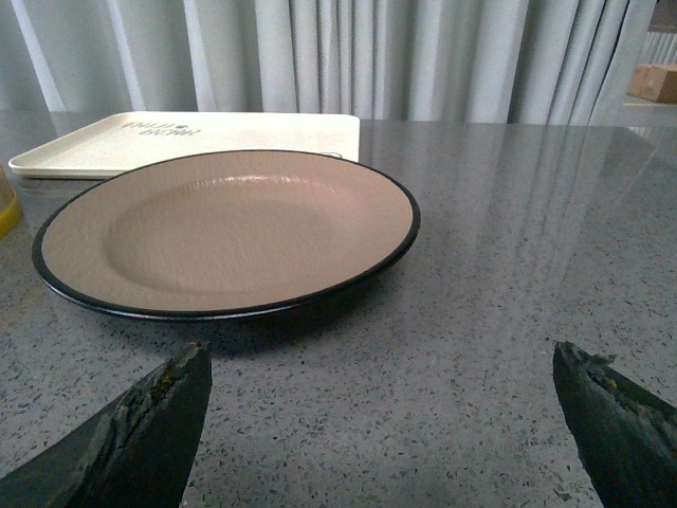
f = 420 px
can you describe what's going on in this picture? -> a beige plate with a dark rim sits on a speckled grey surface, with a cream tray behind it. pale curtains hang in the background, and a bit of something yellow pokes in at the left edge. two dark gripper fingers show at the bottom corners.
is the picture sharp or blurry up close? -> fairly sharp up close
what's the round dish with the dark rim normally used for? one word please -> eating
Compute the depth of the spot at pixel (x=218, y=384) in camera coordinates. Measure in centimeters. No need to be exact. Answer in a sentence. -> The depth of the spot at pixel (x=218, y=384) is 20 centimeters.
